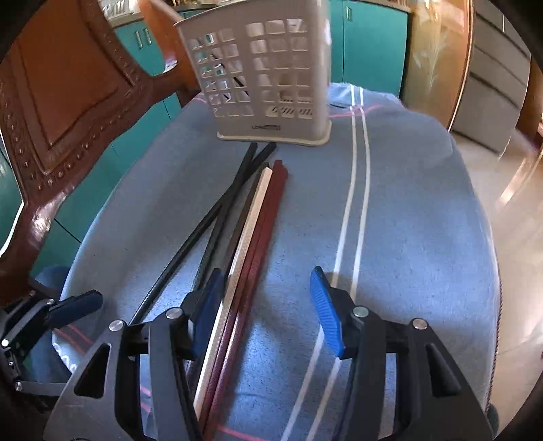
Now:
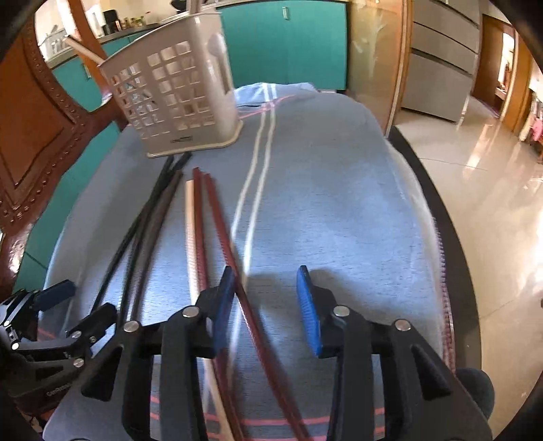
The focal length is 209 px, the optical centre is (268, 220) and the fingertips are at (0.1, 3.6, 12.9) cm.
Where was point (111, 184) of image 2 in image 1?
[170, 164]
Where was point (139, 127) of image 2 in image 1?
[216, 102]
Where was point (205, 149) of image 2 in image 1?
[291, 143]
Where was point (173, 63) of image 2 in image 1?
[278, 40]
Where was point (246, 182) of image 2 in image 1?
[350, 192]
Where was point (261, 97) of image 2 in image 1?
[347, 99]
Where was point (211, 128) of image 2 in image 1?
[307, 123]
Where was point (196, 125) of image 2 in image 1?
[289, 115]
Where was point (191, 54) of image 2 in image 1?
[302, 35]
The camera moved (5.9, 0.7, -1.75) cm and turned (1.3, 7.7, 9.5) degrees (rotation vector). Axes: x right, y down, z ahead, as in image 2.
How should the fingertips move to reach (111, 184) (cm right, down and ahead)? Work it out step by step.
Same point in image 1: (170, 164)
Lens distortion: too large to triangulate
Estimated depth ~ 21.6 cm
Right of the camera ~ -20.9 cm
Down from the camera ~ -4.7 cm
Offset = (right, down, depth) - fingertips = (-20.9, -4.7, 21.6) - (0.1, 3.6, 12.9) = (-21.0, -8.3, 8.7) cm
Would the fingertips close on that exact spot? no
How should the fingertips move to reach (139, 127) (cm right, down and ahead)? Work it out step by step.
Same point in image 1: (216, 102)
Lens distortion: too large to triangulate
Estimated depth ~ 21.0 cm
Right of the camera ~ -16.5 cm
Down from the camera ~ -11.9 cm
Offset = (right, down, depth) - fingertips = (-16.5, -11.9, 21.0) - (0.1, 3.6, 12.9) = (-16.6, -15.5, 8.1) cm
Would the fingertips close on that exact spot? no
